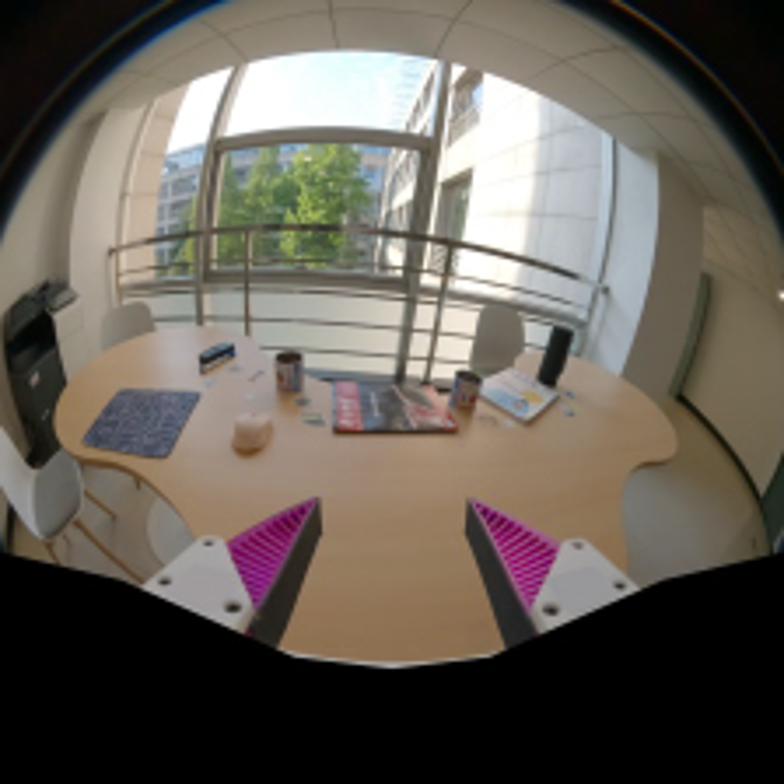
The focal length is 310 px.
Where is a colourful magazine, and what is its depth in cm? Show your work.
Position in the image: (393, 407)
Opposite edges: (334, 406), (442, 406)
Size in pixels = 442 - 334 = 108 px
Actual size ≈ 26.5 cm
Depth = focal length × actual size / size in pixels = 310 × 26.5 / 108 = 76.1 cm
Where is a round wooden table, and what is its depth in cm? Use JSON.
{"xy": [386, 491], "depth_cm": 50.2}
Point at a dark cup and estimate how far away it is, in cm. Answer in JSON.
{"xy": [288, 369], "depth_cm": 69.5}
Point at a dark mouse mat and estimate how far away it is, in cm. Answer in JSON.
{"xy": [141, 421], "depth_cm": 52.0}
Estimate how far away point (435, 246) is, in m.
1.842
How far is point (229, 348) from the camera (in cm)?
85.0
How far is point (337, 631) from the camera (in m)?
0.280
